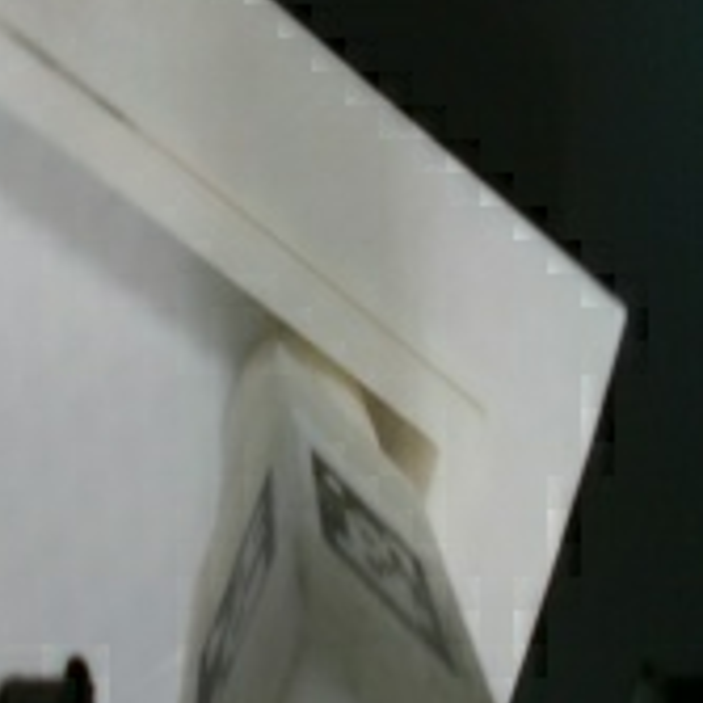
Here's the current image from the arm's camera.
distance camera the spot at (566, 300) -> ~12.0 centimetres
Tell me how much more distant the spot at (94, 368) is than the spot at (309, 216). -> ~2.3 centimetres
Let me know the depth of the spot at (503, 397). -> ~12.0 centimetres
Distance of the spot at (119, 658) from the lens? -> ~14.4 centimetres
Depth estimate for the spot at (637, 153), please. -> ~14.9 centimetres
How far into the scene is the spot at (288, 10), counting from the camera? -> ~13.5 centimetres
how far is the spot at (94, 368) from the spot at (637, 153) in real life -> ~11.9 centimetres
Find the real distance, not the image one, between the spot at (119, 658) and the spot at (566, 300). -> ~10.1 centimetres
